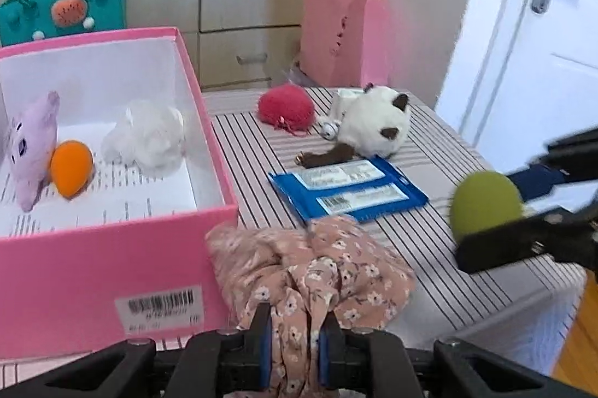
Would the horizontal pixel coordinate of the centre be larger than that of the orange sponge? Yes.
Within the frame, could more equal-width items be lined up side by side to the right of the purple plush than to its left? Yes.
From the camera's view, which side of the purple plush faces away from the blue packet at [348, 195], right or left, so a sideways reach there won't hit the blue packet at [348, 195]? Left.
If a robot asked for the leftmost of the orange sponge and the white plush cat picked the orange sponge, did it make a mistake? No.
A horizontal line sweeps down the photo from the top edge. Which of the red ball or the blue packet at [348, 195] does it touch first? The red ball.
